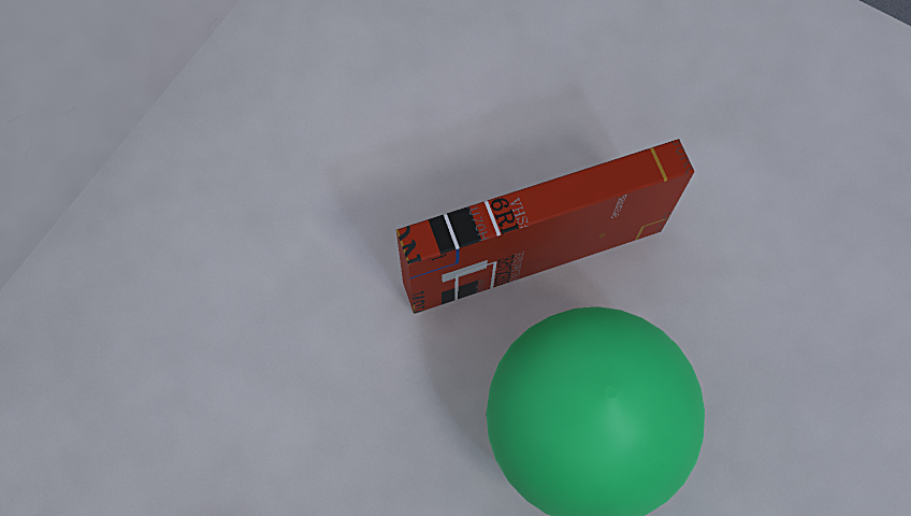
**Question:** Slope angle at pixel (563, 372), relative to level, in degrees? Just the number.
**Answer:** 23

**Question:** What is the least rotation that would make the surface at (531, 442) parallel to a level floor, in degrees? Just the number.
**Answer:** 50

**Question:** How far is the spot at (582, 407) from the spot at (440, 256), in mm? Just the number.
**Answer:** 73

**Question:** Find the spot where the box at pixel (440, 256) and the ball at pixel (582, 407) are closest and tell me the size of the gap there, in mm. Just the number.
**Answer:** 28

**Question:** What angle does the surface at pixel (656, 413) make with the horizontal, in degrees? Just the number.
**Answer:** 23

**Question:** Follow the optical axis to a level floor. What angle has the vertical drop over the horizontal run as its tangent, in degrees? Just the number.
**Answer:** 70

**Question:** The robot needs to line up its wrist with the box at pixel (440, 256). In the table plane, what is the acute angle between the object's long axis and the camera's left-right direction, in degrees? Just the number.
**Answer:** 19

